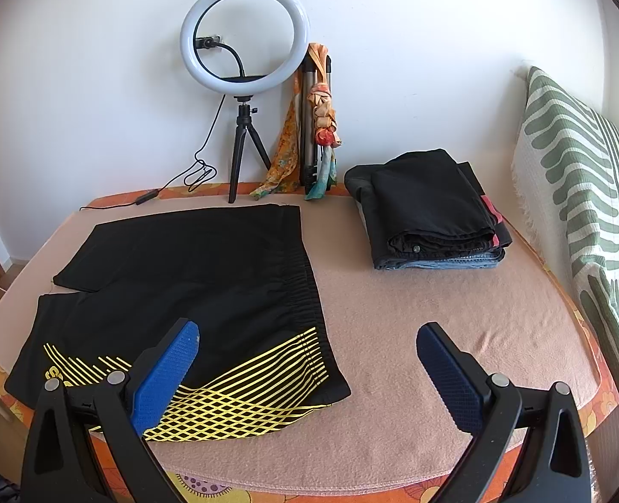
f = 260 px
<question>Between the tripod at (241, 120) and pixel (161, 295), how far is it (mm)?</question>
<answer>381</answer>
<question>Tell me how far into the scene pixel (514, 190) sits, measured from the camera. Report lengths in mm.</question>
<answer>503</answer>
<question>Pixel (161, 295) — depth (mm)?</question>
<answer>297</answer>
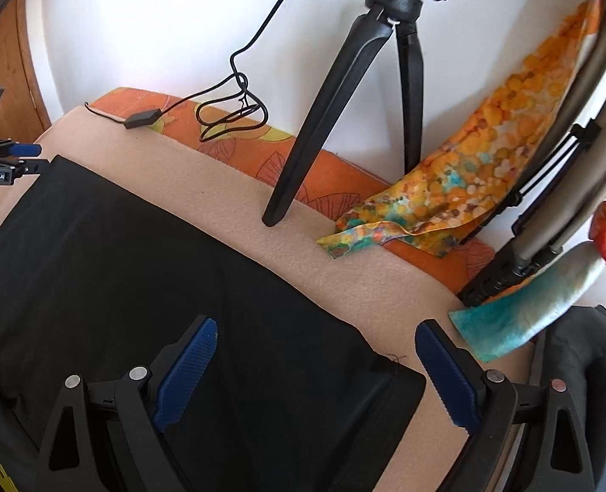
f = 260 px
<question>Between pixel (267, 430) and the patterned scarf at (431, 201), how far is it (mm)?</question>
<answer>182</answer>
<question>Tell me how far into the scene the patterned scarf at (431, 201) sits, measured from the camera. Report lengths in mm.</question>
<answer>174</answer>
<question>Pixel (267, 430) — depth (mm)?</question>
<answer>108</answer>
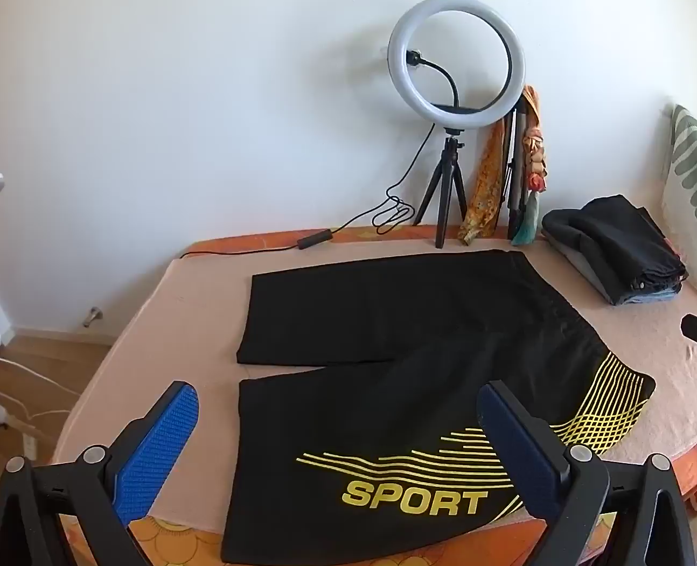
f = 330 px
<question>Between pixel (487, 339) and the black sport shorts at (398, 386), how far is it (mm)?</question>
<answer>132</answer>
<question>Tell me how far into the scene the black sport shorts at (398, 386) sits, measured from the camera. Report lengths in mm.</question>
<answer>321</answer>
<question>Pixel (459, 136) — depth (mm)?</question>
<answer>595</answer>
